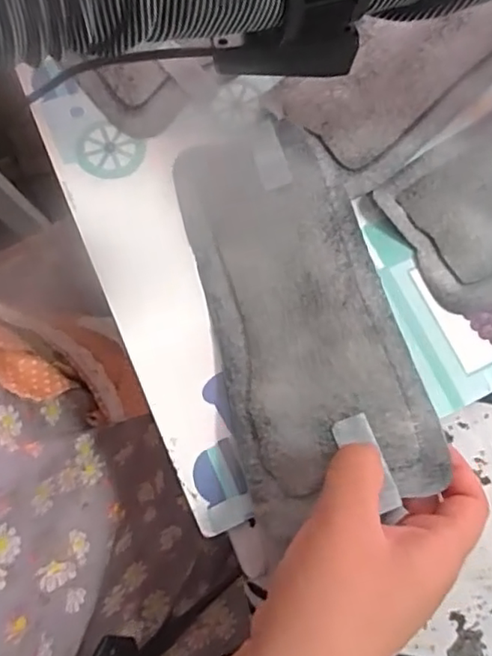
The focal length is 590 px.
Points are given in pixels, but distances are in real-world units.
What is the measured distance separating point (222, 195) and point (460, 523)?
0.704 ft

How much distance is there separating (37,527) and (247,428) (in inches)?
4.79

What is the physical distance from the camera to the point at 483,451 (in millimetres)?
322

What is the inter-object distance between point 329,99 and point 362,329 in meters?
0.155

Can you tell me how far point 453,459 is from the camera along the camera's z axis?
28.4 cm

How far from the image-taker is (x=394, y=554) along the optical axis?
241 millimetres

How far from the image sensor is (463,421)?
0.326 meters

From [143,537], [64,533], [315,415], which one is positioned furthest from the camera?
[143,537]

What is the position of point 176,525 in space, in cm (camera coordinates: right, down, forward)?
(-5.1, 14.7, 46.1)

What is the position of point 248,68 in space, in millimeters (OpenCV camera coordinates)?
(2, -126, 275)

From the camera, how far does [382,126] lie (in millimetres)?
355

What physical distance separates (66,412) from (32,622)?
0.131 metres

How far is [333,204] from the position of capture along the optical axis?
34.0 cm

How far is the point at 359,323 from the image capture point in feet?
1.020

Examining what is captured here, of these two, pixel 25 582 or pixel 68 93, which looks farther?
pixel 68 93

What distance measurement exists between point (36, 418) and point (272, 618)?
190 mm

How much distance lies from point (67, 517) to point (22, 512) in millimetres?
35

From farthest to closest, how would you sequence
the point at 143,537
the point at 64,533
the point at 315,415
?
the point at 143,537 → the point at 64,533 → the point at 315,415

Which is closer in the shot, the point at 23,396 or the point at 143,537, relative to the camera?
the point at 23,396

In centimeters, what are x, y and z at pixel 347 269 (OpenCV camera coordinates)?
(5.8, -3.4, 32.4)

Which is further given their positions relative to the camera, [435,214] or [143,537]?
[143,537]

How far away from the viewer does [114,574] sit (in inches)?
15.98

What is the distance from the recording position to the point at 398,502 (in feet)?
0.900
